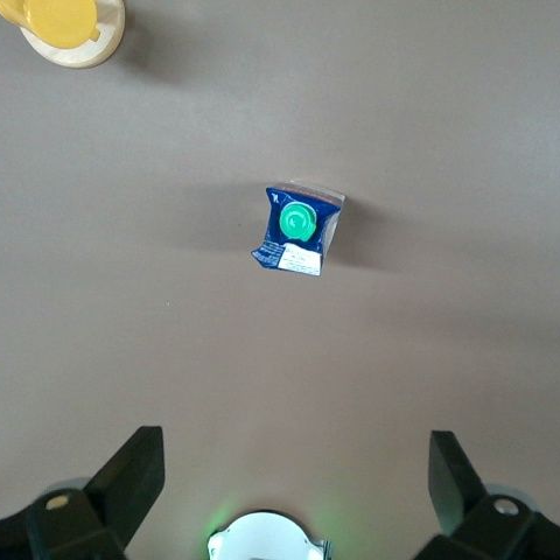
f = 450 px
The range from the camera to the green cap is 16 in.
